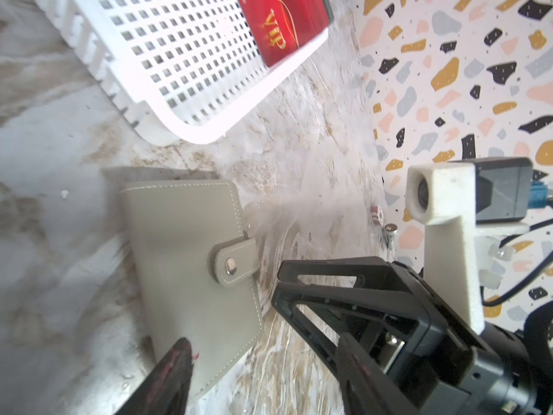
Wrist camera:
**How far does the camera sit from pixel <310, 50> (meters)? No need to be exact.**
~0.23 m

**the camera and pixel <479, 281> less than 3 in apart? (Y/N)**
N

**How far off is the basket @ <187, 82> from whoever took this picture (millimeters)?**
~152 mm

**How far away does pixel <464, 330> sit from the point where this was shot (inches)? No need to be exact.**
~5 in

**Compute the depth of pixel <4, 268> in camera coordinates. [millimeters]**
~77 mm

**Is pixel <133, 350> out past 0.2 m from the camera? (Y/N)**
N

